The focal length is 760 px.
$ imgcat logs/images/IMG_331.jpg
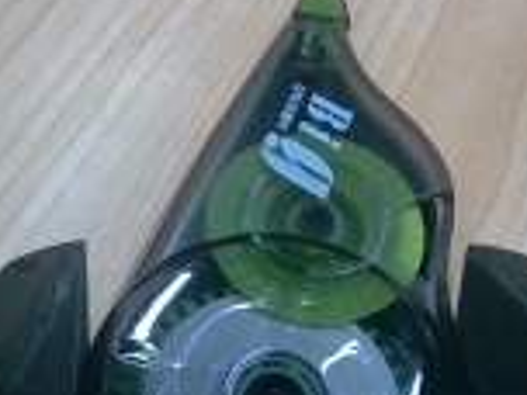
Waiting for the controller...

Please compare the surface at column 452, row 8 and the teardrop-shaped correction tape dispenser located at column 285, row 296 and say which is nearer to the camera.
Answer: the teardrop-shaped correction tape dispenser located at column 285, row 296
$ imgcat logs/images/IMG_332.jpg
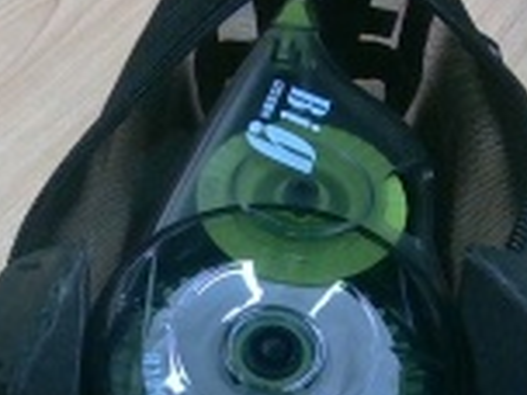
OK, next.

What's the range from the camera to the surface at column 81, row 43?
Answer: 257 millimetres
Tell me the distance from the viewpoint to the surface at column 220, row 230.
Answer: 98 millimetres
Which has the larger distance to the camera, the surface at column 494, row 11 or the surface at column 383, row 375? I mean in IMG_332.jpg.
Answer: the surface at column 494, row 11
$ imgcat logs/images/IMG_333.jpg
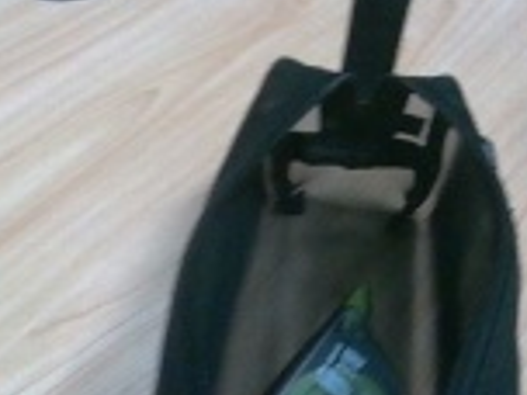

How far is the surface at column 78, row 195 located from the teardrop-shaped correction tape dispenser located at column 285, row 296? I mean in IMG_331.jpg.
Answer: 48 millimetres
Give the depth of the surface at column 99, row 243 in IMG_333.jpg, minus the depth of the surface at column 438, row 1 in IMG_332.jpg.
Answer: 106 millimetres
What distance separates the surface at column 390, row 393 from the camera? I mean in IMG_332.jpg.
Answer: 91 millimetres
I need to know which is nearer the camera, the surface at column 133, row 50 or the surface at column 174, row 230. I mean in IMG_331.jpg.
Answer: the surface at column 174, row 230
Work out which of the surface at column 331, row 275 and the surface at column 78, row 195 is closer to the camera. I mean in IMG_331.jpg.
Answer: the surface at column 331, row 275
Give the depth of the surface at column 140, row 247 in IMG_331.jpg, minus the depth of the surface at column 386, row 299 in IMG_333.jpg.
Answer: -142 millimetres
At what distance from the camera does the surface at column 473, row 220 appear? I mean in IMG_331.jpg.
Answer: 127 millimetres
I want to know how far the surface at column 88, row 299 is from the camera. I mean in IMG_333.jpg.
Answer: 255 millimetres
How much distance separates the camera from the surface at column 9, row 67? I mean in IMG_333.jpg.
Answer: 347 millimetres
